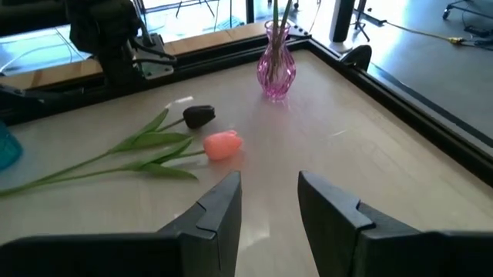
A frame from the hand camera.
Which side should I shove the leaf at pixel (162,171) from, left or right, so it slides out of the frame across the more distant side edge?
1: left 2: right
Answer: 1: left
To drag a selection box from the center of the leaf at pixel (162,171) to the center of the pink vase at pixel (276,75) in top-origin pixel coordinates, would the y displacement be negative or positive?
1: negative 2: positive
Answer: 1: negative
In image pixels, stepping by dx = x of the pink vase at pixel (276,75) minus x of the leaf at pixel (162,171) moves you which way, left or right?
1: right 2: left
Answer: 1: right
